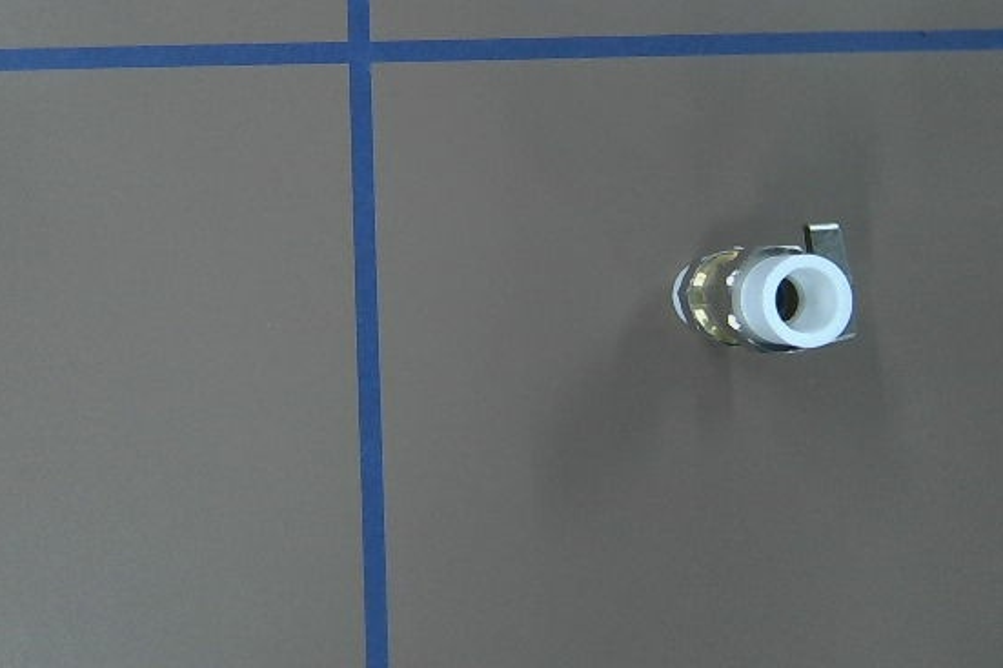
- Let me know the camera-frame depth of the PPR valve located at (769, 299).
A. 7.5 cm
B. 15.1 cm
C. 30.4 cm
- C
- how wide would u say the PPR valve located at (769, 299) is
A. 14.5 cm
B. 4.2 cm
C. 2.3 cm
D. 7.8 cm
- B
